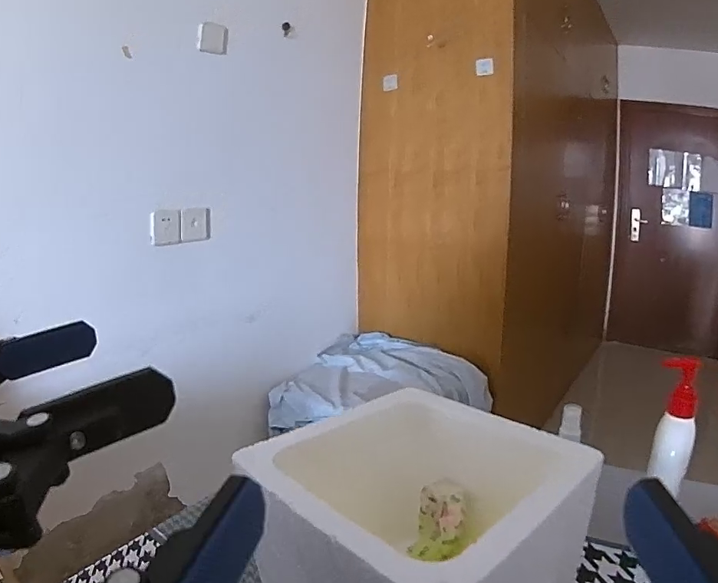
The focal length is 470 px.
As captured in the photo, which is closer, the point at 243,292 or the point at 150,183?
the point at 150,183

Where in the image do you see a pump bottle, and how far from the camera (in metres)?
(673, 434), 0.321 metres

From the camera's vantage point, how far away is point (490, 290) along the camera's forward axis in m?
1.485

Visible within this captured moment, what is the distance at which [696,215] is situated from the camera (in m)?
2.928

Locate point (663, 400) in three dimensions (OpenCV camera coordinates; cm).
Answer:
(180.9, 62.5, 232.7)

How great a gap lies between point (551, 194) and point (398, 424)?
1.691 m

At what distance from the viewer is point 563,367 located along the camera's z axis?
2.351 meters

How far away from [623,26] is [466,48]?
7.775 feet

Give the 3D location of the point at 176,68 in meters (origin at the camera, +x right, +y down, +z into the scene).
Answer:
(-0.502, -0.594, 1.086)

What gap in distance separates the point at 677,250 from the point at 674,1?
76.67 inches

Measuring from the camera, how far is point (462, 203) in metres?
1.500

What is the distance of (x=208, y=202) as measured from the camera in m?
1.243

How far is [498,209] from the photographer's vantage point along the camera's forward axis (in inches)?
56.15

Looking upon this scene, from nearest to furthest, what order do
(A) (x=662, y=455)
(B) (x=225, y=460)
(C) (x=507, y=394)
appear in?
1. (A) (x=662, y=455)
2. (B) (x=225, y=460)
3. (C) (x=507, y=394)

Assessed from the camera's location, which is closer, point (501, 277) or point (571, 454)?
point (571, 454)

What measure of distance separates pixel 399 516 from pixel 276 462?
0.143 m

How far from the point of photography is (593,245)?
272.2 centimetres

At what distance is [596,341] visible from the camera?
322.9cm
